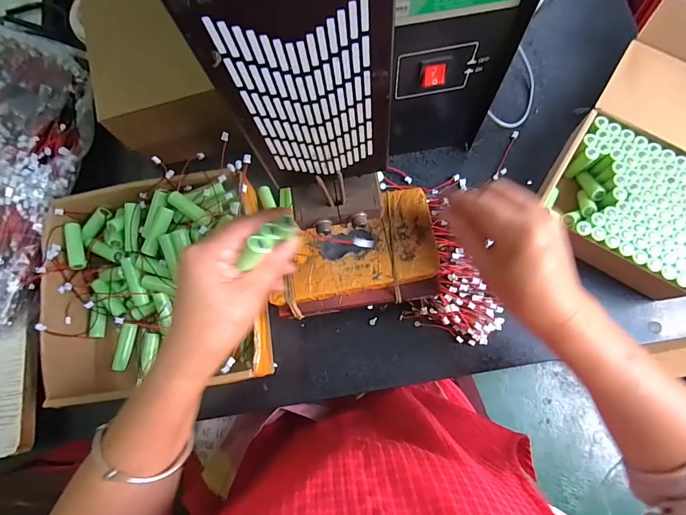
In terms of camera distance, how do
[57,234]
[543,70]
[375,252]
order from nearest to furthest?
1. [375,252]
2. [57,234]
3. [543,70]

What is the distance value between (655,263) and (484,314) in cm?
16.6

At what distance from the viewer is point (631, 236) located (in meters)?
0.37

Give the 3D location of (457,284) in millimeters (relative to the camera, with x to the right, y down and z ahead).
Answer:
(118, 28, 393)

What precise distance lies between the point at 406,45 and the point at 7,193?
0.40m

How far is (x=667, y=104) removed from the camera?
0.41m

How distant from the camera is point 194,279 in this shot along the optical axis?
0.837 ft

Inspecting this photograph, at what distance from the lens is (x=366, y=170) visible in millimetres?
215

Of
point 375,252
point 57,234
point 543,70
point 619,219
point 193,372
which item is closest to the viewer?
point 193,372

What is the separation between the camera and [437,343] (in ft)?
1.32

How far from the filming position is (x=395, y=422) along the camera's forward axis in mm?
350

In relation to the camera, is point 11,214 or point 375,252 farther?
point 11,214

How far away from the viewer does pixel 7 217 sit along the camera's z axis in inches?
15.69

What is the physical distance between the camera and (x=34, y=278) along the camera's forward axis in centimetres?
40.2

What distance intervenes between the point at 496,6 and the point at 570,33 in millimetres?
320

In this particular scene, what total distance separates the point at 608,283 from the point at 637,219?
0.244 ft

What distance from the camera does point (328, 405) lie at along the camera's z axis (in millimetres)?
451

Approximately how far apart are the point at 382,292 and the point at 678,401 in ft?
0.75

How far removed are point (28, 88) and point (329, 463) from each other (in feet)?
1.62

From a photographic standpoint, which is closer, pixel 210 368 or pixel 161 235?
pixel 210 368

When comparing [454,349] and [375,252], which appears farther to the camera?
[454,349]

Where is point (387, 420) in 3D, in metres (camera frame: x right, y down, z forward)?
(0.042, 0.152, 0.359)

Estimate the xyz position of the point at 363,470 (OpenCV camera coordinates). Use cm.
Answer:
(1.4, 14.1, 25.5)
